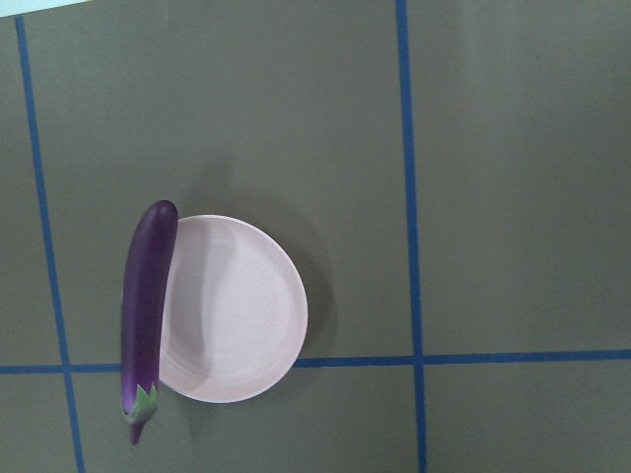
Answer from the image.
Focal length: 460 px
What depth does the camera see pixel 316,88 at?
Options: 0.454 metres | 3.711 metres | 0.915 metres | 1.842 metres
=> 0.454 metres
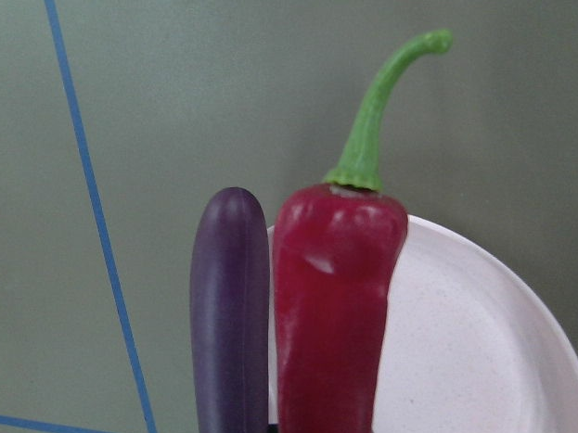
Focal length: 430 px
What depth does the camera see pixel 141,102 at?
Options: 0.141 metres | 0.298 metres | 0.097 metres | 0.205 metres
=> 0.298 metres
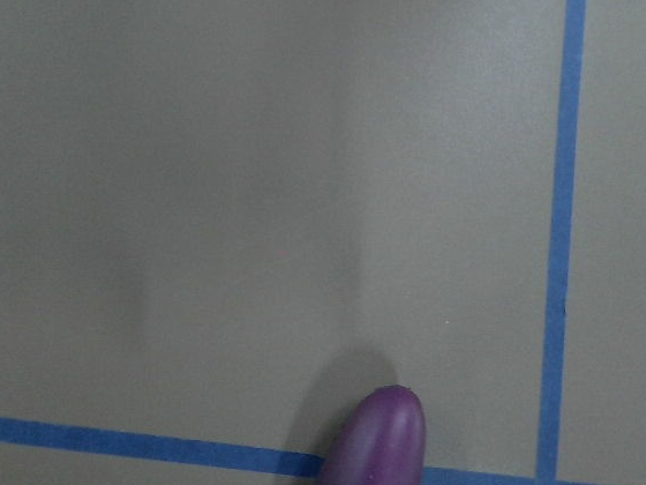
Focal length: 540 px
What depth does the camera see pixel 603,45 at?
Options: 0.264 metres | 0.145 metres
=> 0.264 metres
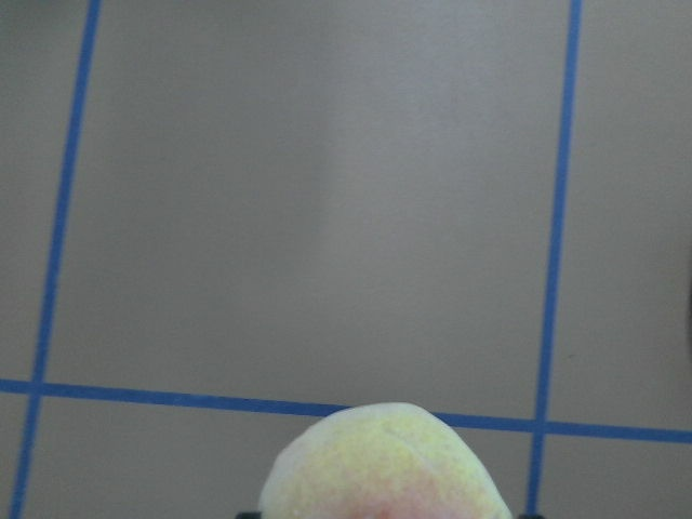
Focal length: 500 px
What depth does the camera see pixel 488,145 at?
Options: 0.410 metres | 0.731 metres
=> 0.410 metres
